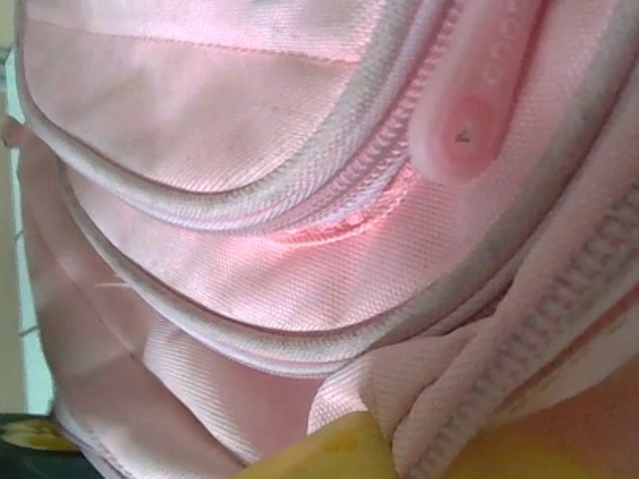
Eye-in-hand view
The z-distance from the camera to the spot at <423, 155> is 9 centimeters.
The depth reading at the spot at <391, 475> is 7 centimeters.
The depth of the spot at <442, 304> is 9 centimeters.
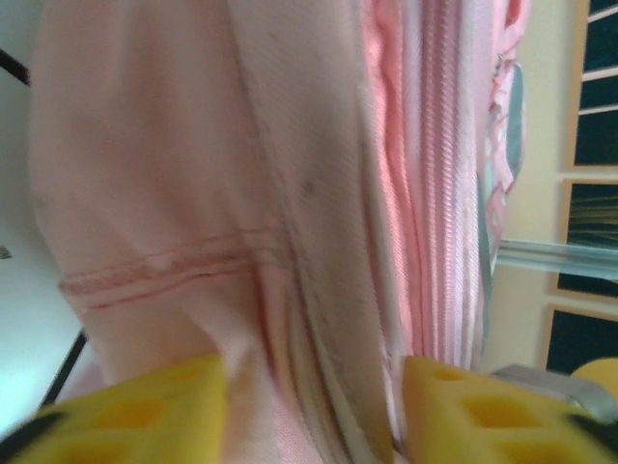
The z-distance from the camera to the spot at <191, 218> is 8 centimeters.
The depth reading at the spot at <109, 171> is 9 centimeters.
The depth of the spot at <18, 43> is 10 centimeters.
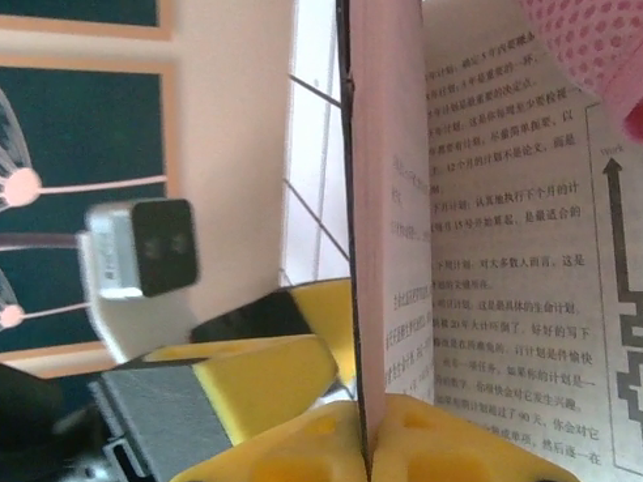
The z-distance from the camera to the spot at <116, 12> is 47 centimeters.
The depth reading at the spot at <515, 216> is 18 centimeters.
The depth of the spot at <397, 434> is 7 centimeters.
